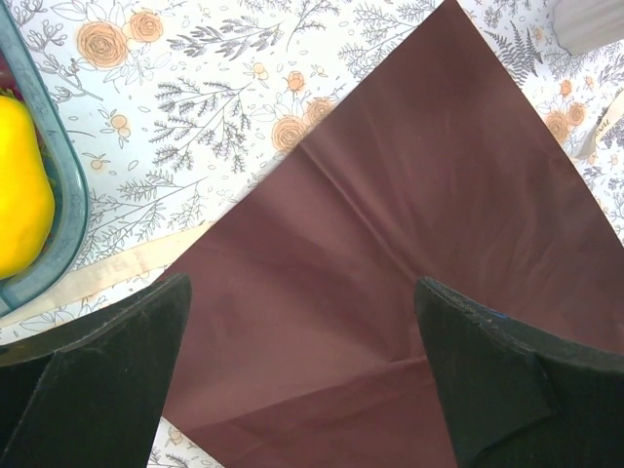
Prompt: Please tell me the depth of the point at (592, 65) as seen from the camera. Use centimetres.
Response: 51.1 centimetres

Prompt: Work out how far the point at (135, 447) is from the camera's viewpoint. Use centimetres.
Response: 10.3 centimetres

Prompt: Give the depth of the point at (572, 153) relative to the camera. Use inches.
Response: 20.1 inches

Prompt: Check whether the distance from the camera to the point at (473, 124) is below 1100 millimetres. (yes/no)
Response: Yes

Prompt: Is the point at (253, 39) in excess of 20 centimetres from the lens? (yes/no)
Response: Yes

